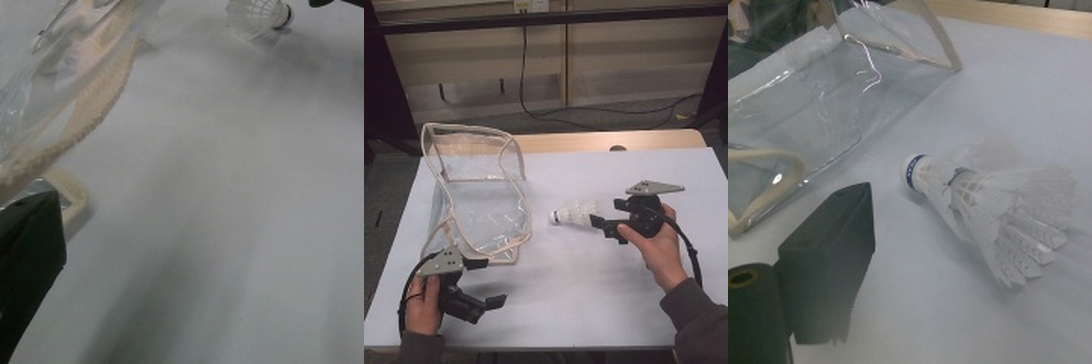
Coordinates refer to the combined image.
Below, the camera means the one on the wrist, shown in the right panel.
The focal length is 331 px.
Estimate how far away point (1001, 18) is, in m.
0.43
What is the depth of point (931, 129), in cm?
27.5
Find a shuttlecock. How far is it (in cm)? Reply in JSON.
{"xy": [985, 206], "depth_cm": 16.2}
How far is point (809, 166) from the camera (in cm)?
26.9
